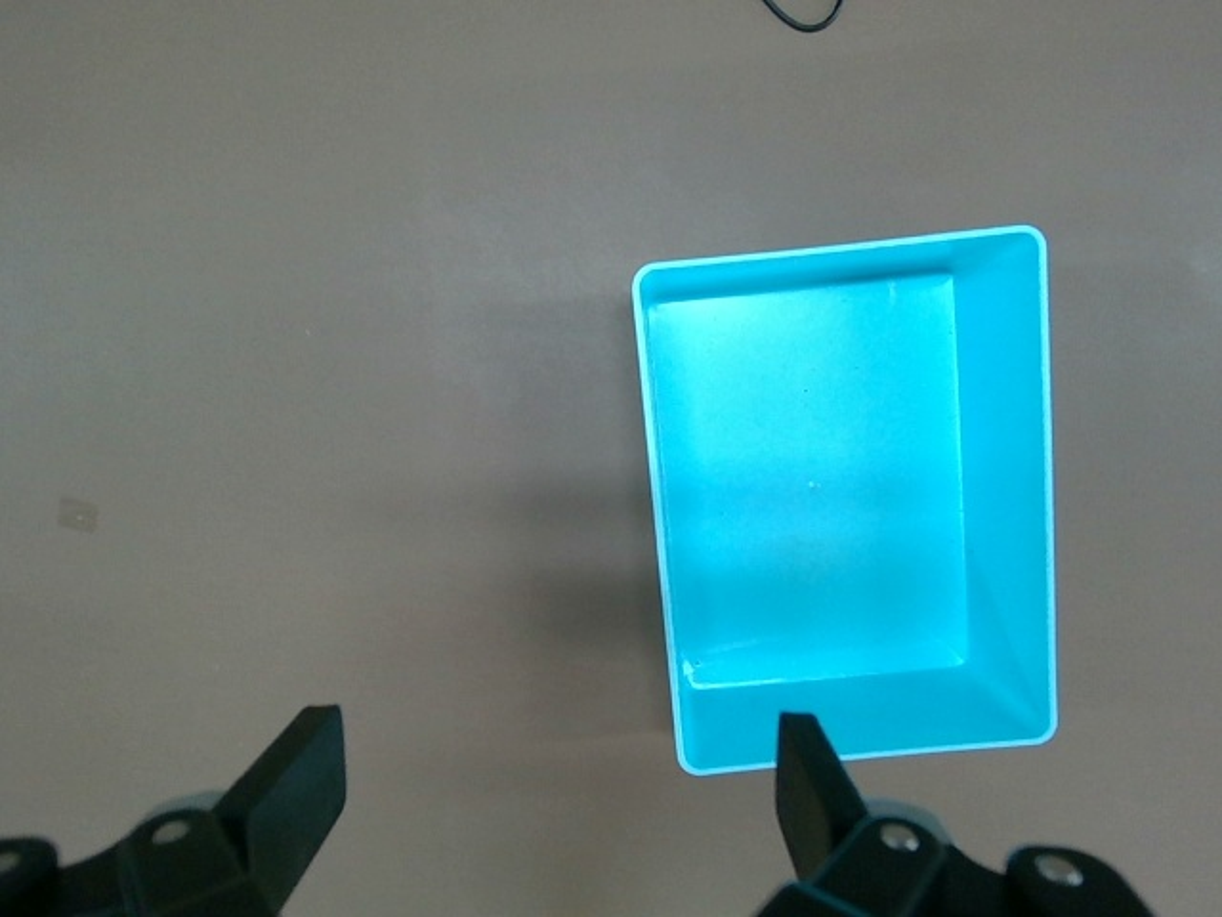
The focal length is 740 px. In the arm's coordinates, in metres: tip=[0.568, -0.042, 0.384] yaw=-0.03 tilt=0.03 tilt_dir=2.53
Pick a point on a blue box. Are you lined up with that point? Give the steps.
Blue box: pixel (850, 405)
Going straight down, the gripper lands at: (609, 491)
Gap right in the picture ≈ 0.174 m
Gap up in the picture ≈ 0.061 m
Picture right, in the arm's axes = (cos(yaw), sin(yaw)) = (cos(-0.03), sin(-0.03)) = (1.000, -0.030)
Picture up, in the arm's axes = (-sin(yaw), cos(yaw)) = (0.030, 1.000)
Move = gap right * picture right + gap up * picture up = 0.174 * (1.000, -0.030) + 0.061 * (0.030, 1.000) = (0.176, 0.056) m
Target = tip + move = (0.568, -0.042) + (0.176, 0.056) = (0.744, 0.014) m
Distance to move = sqrt(0.176^2 + 0.056^2) = 0.185 m
Lined up (within 0.02 m)? 0.185 >= 0.02, so no
